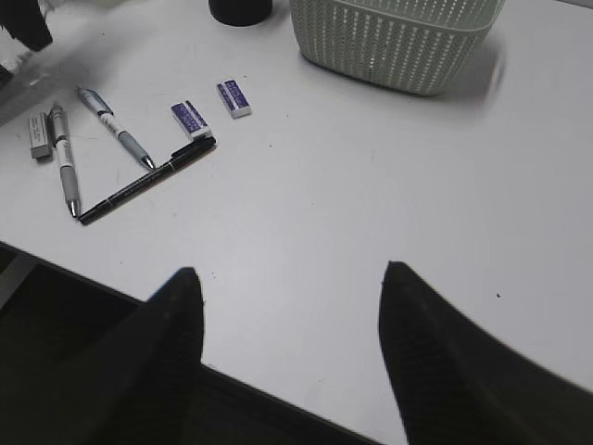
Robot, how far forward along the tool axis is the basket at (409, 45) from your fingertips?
34.8 cm
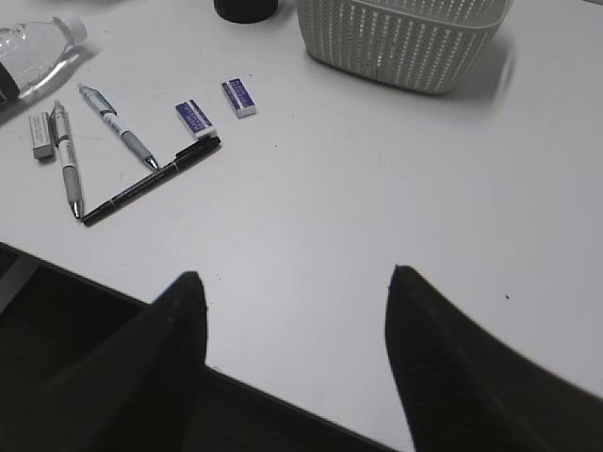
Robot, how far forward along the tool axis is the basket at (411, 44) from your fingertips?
35.2 cm
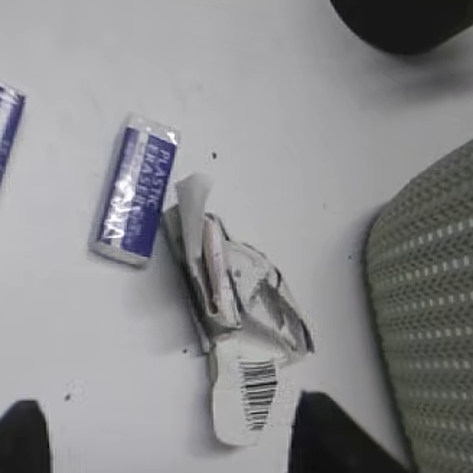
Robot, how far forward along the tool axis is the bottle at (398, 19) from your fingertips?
20.6 cm
